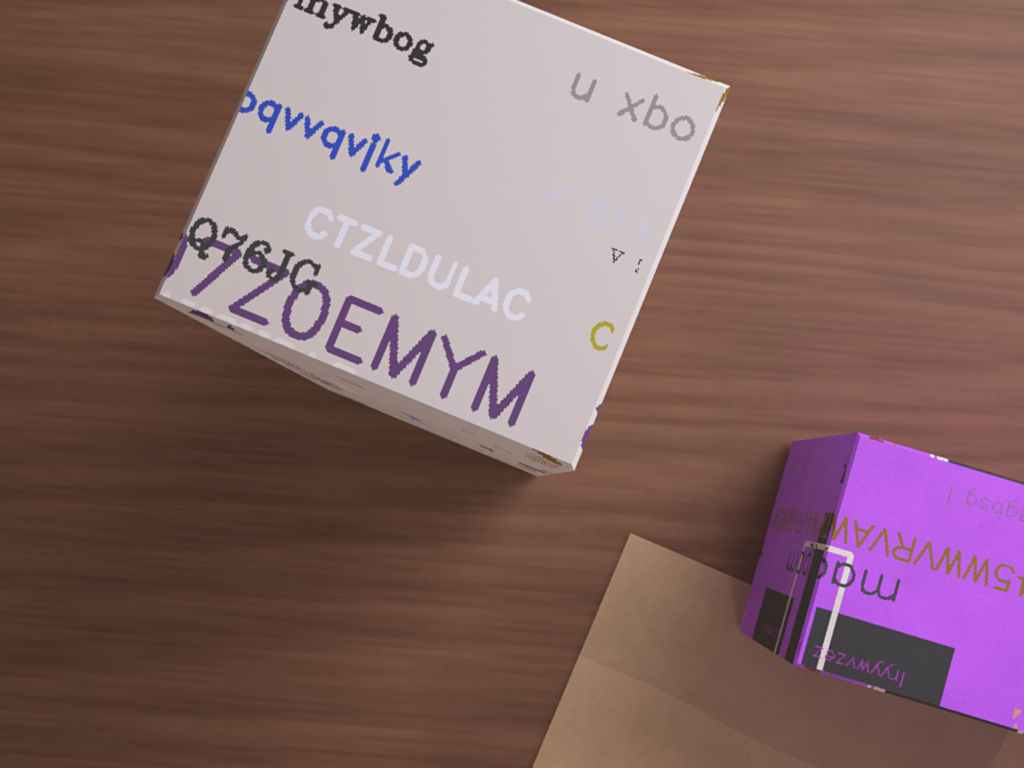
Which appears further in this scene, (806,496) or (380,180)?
(806,496)

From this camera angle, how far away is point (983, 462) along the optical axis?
41.4 cm

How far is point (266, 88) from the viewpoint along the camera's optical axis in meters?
0.21

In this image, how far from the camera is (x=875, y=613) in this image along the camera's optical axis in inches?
13.09

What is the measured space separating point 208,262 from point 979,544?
222mm

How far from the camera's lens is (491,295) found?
20.6cm

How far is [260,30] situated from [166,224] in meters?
0.07

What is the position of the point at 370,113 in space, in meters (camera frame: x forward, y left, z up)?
(0.208, 0.023, 0.044)

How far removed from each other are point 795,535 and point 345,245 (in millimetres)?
208

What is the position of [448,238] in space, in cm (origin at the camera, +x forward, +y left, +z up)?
(20.6, 1.0, 2.3)

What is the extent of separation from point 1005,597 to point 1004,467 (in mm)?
91

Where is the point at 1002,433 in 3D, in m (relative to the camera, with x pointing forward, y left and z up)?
(0.415, -0.158, -0.016)

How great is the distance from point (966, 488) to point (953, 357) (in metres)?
0.09

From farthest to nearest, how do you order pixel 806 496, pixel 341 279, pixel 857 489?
pixel 806 496 > pixel 857 489 > pixel 341 279

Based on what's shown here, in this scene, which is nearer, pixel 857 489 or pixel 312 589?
pixel 857 489

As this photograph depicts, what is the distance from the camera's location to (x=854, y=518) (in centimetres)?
33.4

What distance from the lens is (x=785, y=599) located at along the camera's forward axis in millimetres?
360

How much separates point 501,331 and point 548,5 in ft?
0.82

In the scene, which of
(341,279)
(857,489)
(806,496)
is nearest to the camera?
(341,279)

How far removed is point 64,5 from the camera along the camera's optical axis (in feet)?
1.39

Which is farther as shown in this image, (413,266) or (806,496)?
(806,496)

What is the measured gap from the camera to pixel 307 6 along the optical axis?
0.685ft

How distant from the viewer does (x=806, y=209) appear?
1.377 feet
